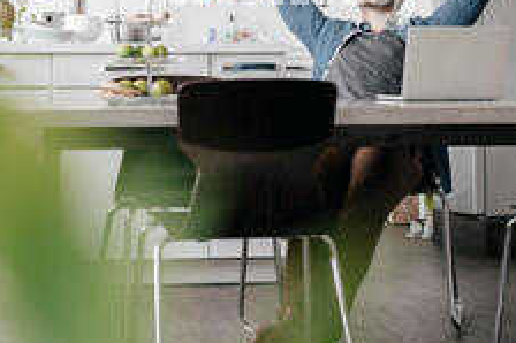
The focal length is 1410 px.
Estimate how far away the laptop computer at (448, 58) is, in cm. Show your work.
Edge pixels: (403, 63), (507, 63)
Real size ~ 29.0 cm
Size in the image = 507 - 403 = 104 px
Distance = focal length * real size / size in the image = 1410 * 29.0 / 104 = 393.2 cm
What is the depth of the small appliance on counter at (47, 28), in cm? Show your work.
Edge pixels: (16, 34), (71, 34)
Real size ~ 25.5 cm
Size in the image = 71 - 16 = 55 px
Distance = focal length * real size / size in the image = 1410 * 25.5 / 55 = 653.7 cm
